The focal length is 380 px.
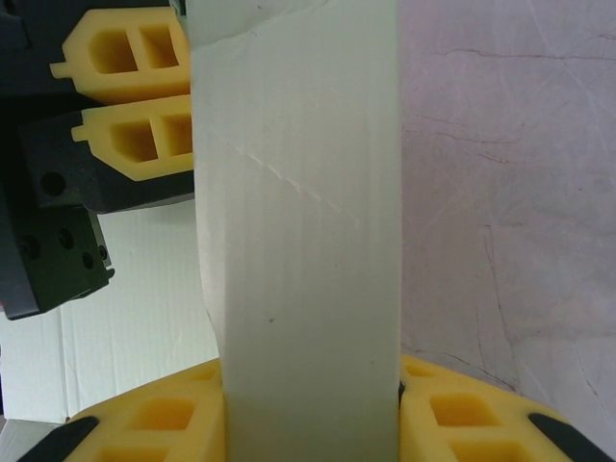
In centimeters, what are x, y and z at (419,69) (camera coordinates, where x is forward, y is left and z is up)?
(15.7, -4.8, 6.8)

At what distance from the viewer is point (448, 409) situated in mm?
70

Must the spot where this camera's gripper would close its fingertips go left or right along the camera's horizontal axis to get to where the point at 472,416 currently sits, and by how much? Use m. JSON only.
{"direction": "right", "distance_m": 0.030}

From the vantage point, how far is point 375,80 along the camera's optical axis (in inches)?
2.80

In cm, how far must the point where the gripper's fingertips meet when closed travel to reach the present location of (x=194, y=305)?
12.3

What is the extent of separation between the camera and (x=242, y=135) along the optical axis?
72 millimetres

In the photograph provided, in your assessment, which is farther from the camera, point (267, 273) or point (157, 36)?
point (157, 36)

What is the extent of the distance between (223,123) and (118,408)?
55 mm

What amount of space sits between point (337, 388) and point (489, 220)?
0.319 feet

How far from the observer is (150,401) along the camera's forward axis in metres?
0.069

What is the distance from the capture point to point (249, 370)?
72 mm

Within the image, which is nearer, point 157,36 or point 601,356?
point 157,36

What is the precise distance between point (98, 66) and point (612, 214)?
15.1 centimetres

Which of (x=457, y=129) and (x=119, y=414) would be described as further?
(x=457, y=129)

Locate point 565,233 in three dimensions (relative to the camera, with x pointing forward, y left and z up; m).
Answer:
(0.123, -0.086, 0.000)

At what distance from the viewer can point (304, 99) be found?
72mm

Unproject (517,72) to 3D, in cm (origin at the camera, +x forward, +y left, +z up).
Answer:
(13.3, -7.6, 5.7)

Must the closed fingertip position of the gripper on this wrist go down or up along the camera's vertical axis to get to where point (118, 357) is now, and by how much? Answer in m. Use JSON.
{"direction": "down", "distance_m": 0.033}

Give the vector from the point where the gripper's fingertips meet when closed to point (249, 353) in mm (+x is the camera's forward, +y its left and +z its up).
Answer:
(-20, 12, 12)

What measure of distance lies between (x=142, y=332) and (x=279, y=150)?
0.558 feet

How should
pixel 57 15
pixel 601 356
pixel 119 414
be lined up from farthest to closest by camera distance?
pixel 601 356, pixel 57 15, pixel 119 414

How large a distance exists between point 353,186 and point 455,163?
93mm

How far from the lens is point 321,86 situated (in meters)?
0.071

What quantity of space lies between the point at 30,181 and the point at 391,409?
102mm

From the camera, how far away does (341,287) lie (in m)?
0.071

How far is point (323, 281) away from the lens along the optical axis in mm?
72

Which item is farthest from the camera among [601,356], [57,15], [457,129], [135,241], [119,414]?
[135,241]
